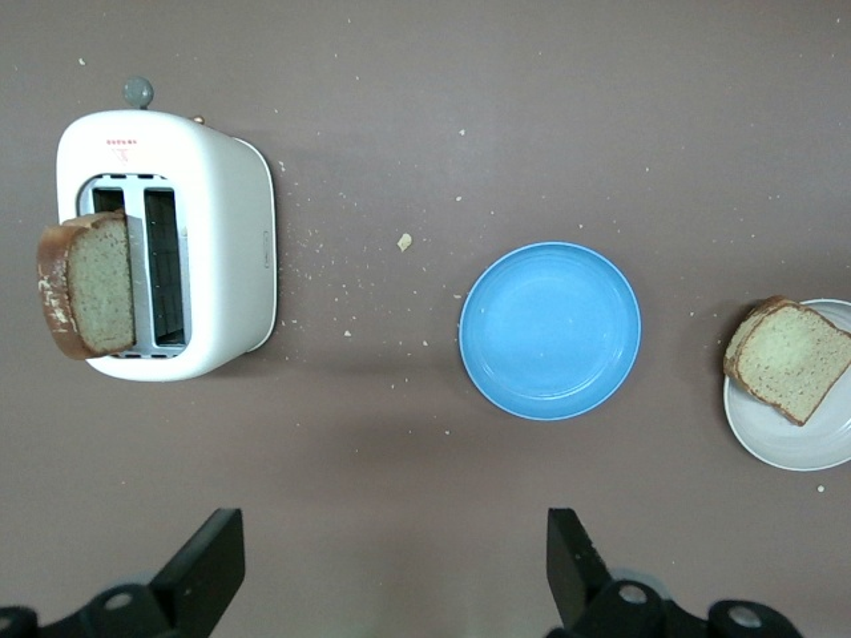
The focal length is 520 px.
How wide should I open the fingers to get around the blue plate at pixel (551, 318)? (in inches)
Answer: I'd put it at 7.7 inches.
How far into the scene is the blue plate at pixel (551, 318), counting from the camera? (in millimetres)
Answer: Looks like 577 millimetres.
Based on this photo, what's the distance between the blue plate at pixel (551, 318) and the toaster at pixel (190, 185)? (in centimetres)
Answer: I'd say 38.2 centimetres.
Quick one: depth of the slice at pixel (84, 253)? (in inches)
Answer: It's roughly 14.3 inches from the lens.
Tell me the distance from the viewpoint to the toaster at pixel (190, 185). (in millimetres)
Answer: That's 405 millimetres.
